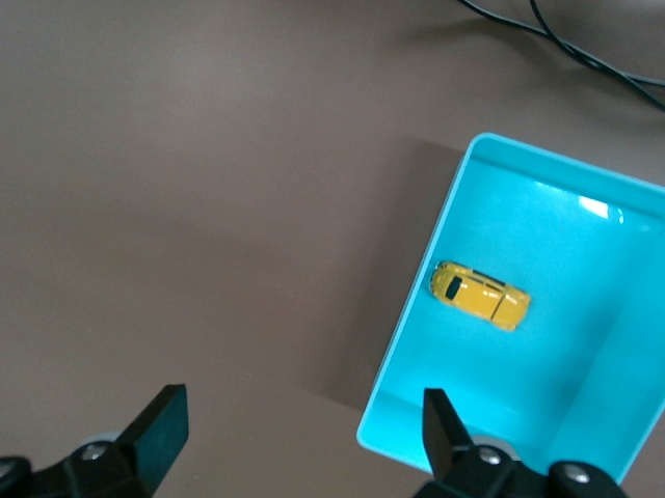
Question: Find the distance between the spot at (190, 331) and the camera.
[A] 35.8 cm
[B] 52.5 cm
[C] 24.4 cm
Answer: [B]

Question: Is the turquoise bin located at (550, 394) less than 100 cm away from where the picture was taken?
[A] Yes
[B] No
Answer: [A]

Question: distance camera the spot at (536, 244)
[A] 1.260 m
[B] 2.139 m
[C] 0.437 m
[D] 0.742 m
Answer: [C]

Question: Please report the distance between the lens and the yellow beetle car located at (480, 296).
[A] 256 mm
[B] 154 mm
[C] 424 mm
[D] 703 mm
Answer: [C]

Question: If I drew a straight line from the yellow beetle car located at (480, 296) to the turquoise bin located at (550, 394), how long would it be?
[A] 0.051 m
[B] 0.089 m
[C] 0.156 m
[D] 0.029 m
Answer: [C]

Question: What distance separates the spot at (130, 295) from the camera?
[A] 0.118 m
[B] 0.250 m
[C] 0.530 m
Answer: [C]

